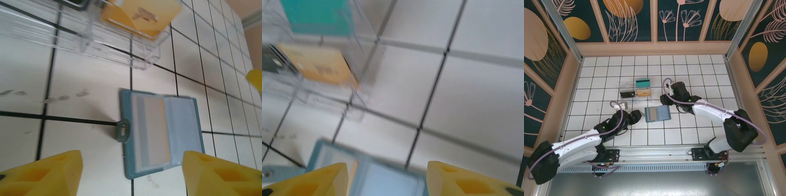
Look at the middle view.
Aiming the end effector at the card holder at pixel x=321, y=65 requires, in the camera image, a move up.
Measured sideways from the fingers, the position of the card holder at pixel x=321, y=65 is 2.8 inches left.
